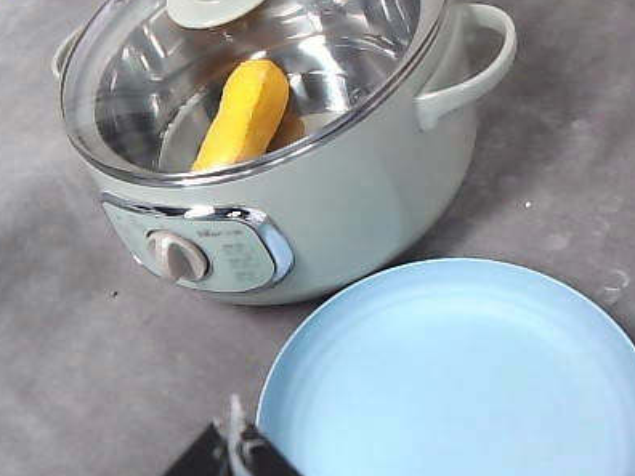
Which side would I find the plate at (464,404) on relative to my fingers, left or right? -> right
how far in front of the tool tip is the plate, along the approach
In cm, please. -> 22.6 cm
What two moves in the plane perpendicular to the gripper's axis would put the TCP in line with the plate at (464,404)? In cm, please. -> right by 12.5 cm / down by 12.1 cm
